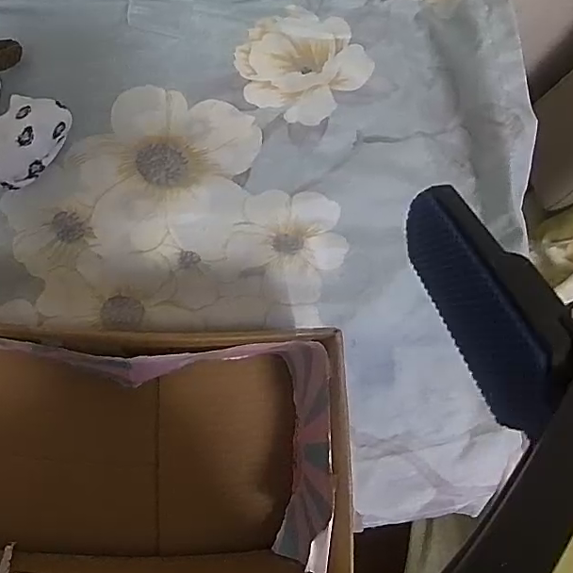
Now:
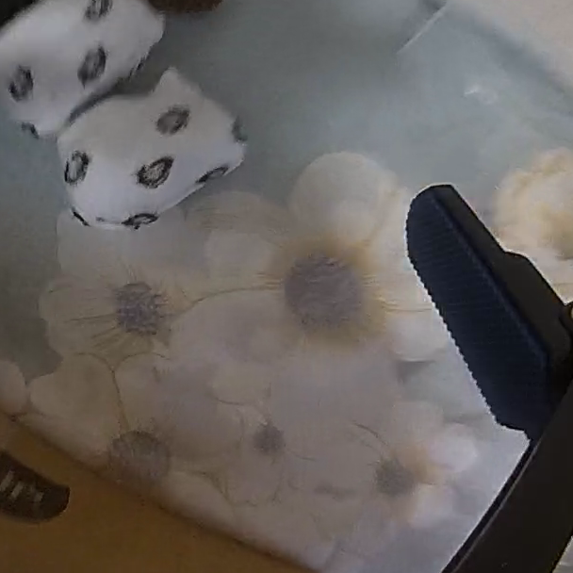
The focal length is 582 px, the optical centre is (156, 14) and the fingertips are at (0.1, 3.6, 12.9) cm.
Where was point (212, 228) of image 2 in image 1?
[78, 165]
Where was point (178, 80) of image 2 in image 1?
[19, 97]
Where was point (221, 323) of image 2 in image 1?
[114, 209]
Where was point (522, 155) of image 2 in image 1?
[236, 37]
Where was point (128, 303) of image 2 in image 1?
[60, 227]
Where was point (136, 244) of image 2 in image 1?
[44, 193]
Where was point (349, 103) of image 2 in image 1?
[113, 66]
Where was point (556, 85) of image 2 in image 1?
out of view
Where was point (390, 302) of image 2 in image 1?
[202, 150]
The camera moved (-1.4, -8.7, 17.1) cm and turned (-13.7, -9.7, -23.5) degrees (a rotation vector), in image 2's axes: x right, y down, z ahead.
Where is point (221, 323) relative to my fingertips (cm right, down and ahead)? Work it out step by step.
In image 1: (114, 209)
Lens distortion: too large to triangulate
Estimated depth: about 21.6 cm
Right of the camera: about 2.7 cm
Down from the camera: about 12.8 cm
From the fingertips = (right, down, depth) - fingertips = (2.7, 12.8, 21.6) - (0.1, 3.6, 12.9) = (2.6, 9.2, 8.7) cm
If I closed now, would that point be between the fingertips? no
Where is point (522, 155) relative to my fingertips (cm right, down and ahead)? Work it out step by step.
In image 1: (236, 37)
Lens distortion: too large to triangulate
Estimated depth: about 23.1 cm
Right of the camera: about 17.4 cm
Down from the camera: about 6.7 cm
From the fingertips = (right, down, depth) - fingertips = (17.4, 6.7, 23.1) - (0.1, 3.6, 12.9) = (17.3, 3.1, 10.2) cm
If I closed now, would that point be between the fingertips? no
